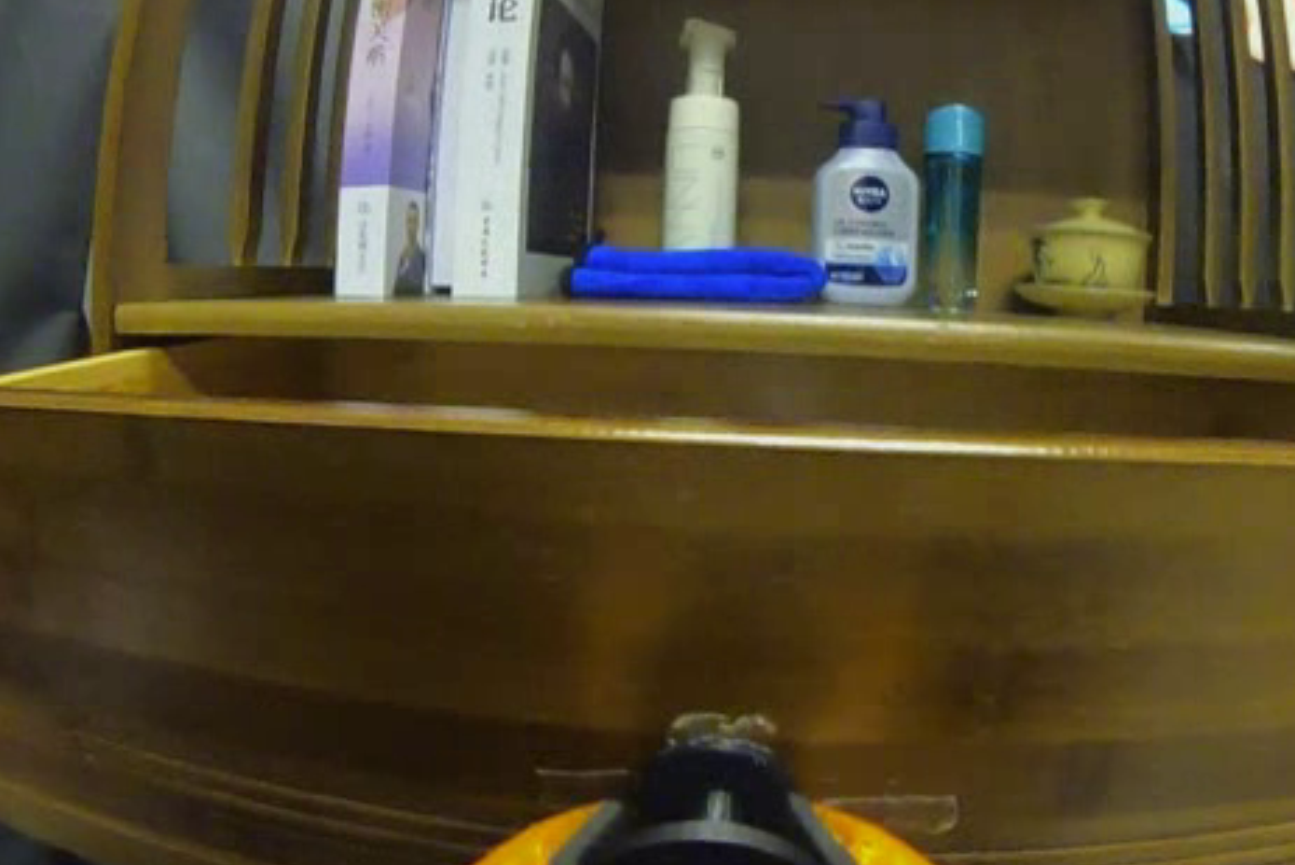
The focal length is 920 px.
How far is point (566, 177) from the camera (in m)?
0.513
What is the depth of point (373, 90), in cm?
41.7
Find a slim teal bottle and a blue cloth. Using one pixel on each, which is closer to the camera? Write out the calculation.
Slim teal bottle: pixel (946, 256), depth: about 53.4 cm
Blue cloth: pixel (711, 270), depth: about 47.7 cm
Compare the depths: 47.7 < 53.4
Answer: blue cloth
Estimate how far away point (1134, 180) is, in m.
0.604
